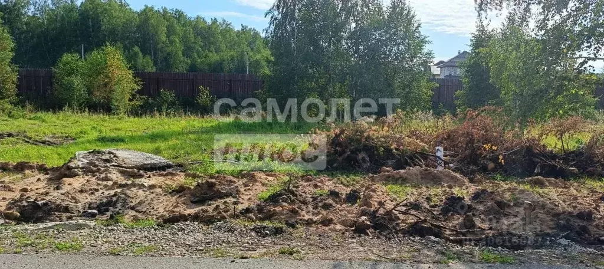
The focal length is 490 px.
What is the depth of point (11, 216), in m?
5.94
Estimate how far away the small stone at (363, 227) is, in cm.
530.5
